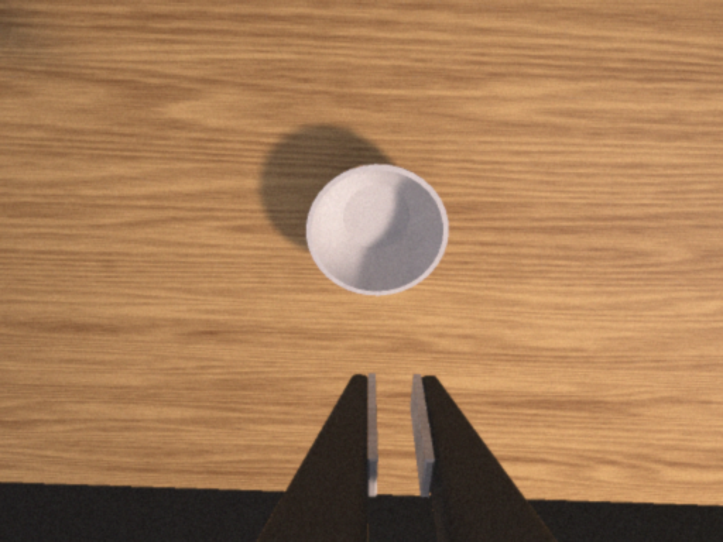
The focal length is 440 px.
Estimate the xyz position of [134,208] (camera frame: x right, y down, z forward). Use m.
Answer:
(-0.147, -0.041, 0.289)

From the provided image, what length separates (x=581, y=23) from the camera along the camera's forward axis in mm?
236

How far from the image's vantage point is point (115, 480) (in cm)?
42.0

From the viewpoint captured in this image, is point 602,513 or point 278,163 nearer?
point 278,163

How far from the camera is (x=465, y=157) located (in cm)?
27.1

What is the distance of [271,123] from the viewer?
26.3cm

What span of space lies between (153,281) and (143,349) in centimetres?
6.4

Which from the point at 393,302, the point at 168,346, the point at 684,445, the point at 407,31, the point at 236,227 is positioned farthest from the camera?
the point at 684,445

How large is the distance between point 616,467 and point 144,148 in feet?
1.516

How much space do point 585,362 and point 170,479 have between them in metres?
0.382

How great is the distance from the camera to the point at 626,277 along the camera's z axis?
30.9 centimetres

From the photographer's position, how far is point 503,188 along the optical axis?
0.918ft

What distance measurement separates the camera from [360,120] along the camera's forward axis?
10.29 inches

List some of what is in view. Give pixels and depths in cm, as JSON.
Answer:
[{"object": "bowl", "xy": [377, 229], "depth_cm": 29.0}]

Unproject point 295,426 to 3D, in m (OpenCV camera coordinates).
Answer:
(-0.057, 0.134, 0.383)

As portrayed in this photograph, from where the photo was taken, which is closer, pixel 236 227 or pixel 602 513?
pixel 236 227

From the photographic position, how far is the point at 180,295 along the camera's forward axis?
1.053ft

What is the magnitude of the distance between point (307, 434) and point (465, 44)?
1.049 ft
